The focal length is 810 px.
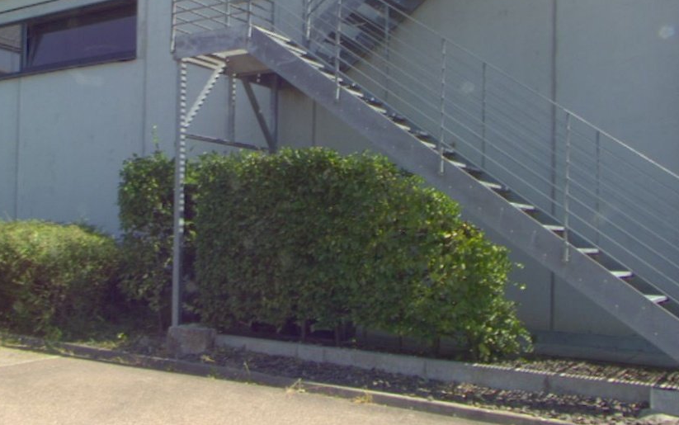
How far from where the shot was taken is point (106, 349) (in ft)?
28.1

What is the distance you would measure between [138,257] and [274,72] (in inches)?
105

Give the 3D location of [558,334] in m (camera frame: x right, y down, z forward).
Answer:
(2.22, 1.24, 9.22)

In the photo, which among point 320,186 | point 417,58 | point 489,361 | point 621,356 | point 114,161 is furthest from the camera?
point 114,161

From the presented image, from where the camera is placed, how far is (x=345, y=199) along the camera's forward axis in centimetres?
785

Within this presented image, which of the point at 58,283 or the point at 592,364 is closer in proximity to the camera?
the point at 592,364

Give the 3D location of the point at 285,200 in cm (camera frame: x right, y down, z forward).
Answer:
(-56, -11, 826)

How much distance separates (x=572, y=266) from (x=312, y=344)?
2791 millimetres

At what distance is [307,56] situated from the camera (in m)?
8.99

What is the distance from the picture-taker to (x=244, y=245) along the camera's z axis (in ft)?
27.2

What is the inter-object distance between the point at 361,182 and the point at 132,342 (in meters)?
3.19

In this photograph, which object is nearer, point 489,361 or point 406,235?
point 489,361

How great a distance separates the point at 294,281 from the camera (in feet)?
26.5

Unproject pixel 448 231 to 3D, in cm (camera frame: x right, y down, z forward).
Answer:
(93, 16, 754)

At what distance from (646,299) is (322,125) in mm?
4873

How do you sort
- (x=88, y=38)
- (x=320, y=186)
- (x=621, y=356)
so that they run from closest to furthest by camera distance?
(x=320, y=186)
(x=621, y=356)
(x=88, y=38)

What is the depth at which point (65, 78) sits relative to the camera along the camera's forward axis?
12733 mm

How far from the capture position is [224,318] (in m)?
8.44

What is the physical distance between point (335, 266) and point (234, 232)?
1180 mm

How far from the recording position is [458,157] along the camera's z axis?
849 cm

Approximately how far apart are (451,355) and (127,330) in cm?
359

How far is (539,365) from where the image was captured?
7556mm

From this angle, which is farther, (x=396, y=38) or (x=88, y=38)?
(x=88, y=38)
